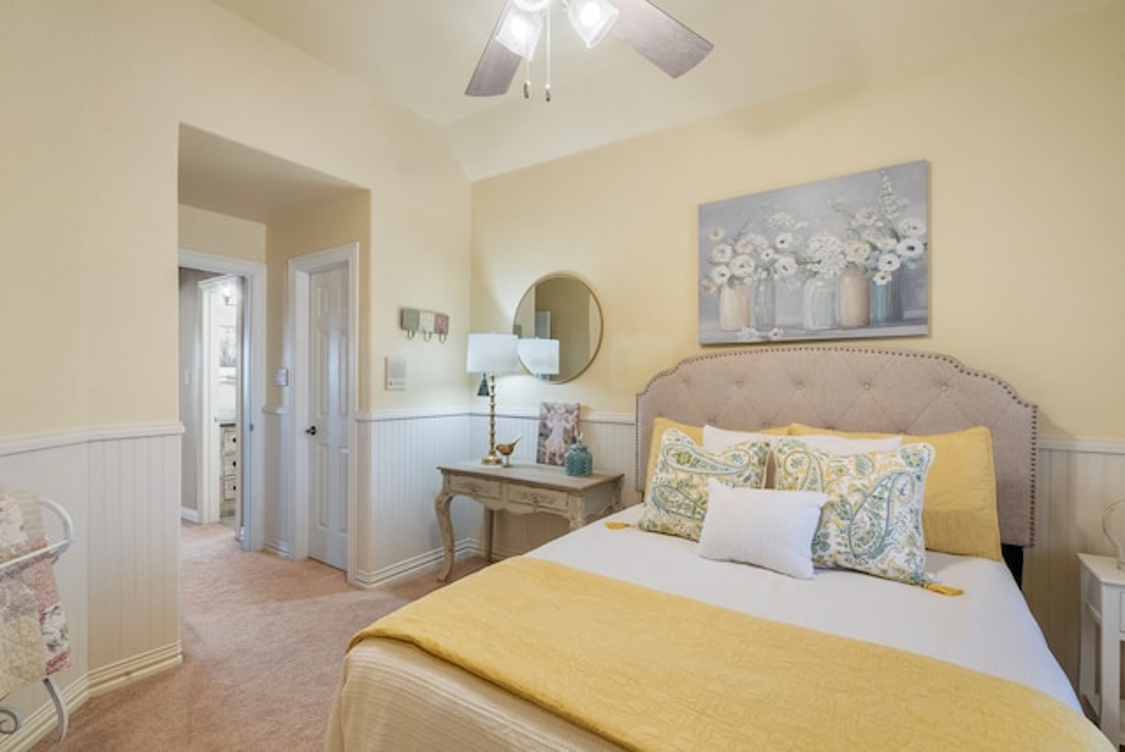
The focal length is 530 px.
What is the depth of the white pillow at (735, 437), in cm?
224.2
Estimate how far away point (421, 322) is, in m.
3.385
